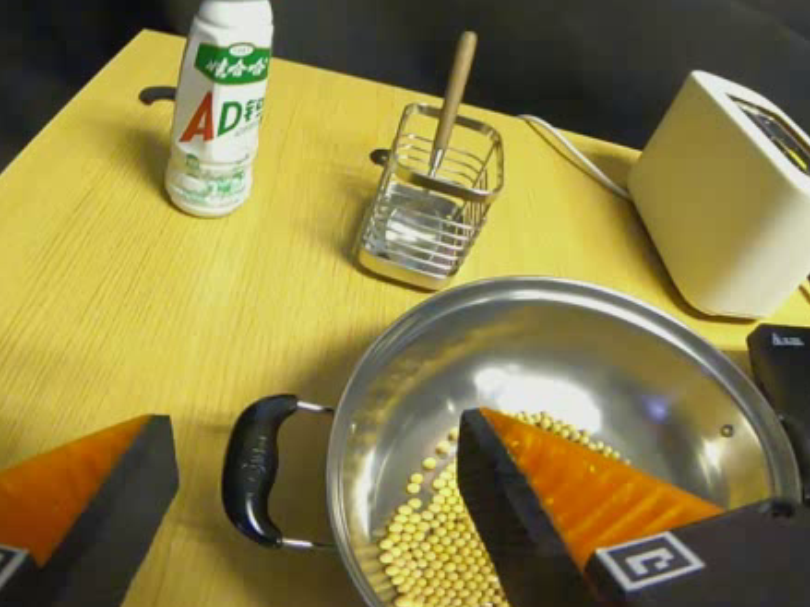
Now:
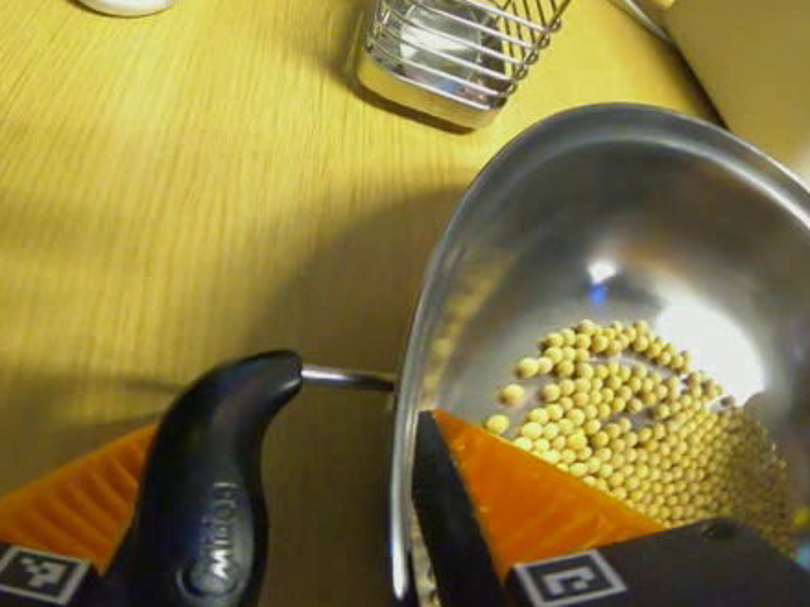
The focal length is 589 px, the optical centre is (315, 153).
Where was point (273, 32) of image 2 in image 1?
[305, 227]
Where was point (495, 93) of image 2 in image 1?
[447, 266]
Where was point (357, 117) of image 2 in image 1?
[356, 284]
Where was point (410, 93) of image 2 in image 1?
[390, 269]
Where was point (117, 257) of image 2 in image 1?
[207, 369]
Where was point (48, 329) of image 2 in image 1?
[169, 406]
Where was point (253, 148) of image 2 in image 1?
[288, 307]
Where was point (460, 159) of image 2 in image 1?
hidden
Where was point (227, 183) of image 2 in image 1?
[272, 328]
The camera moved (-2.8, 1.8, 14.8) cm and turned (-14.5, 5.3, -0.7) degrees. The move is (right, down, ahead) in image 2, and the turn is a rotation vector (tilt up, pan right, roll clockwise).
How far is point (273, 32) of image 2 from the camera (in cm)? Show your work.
Match in image 1: (305, 227)
Lens distortion: too large to triangulate
Depth ≈ 28.8 cm
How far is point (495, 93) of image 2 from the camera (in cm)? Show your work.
Match in image 1: (447, 266)
Lens distortion: too large to triangulate
Depth ≈ 25.8 cm
